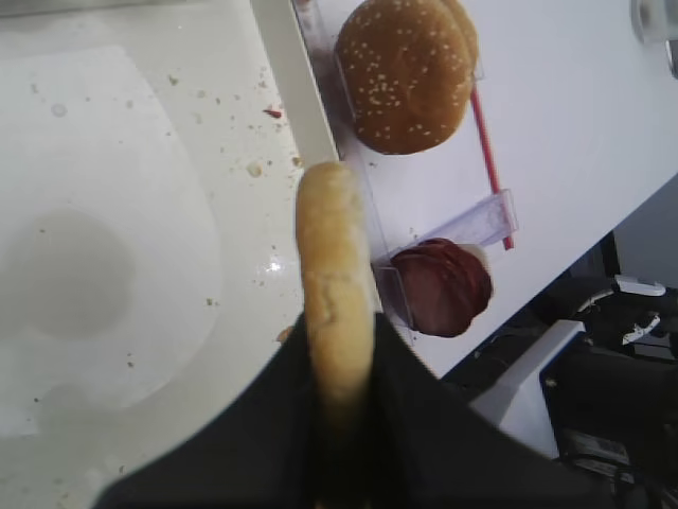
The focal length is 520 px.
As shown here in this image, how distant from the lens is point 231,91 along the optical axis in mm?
280

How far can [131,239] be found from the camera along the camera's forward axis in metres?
0.243

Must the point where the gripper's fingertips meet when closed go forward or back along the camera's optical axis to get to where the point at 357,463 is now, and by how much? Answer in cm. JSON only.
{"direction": "back", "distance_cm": 2.4}

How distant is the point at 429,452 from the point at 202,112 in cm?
23.7

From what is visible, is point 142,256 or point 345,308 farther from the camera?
point 142,256

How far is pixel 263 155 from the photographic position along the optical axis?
0.954 ft

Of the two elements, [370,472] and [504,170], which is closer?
[370,472]

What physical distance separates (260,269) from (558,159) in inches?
13.88

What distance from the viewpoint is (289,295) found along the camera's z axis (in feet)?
0.983

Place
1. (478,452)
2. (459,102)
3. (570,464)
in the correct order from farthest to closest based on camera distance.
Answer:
(570,464) → (459,102) → (478,452)

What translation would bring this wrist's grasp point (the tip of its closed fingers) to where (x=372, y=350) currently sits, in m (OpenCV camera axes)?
(0.005, -0.006, -0.025)

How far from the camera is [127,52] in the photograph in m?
0.245

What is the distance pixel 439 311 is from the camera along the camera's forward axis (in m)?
0.300

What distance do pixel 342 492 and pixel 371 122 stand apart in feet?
0.719

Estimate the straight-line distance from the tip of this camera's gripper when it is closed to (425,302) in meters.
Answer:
0.192

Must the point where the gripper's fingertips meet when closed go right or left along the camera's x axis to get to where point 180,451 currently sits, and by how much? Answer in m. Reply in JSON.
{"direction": "left", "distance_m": 0.021}

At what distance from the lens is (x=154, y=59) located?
0.253m

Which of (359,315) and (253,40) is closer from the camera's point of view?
(359,315)

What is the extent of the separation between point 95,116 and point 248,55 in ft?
0.298

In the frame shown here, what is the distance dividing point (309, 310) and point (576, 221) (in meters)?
0.502

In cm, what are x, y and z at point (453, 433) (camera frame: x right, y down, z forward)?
(1.5, 2.7, 6.9)

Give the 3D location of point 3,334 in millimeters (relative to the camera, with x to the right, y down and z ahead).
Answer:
(-135, 42, 210)

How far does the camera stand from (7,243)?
8.33 inches

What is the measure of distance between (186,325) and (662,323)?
3.355 feet

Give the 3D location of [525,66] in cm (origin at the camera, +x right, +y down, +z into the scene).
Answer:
(16.9, -14.9, 47.6)

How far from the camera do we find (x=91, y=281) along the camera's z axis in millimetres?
231

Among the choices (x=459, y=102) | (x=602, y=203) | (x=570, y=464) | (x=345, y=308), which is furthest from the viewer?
(x=602, y=203)
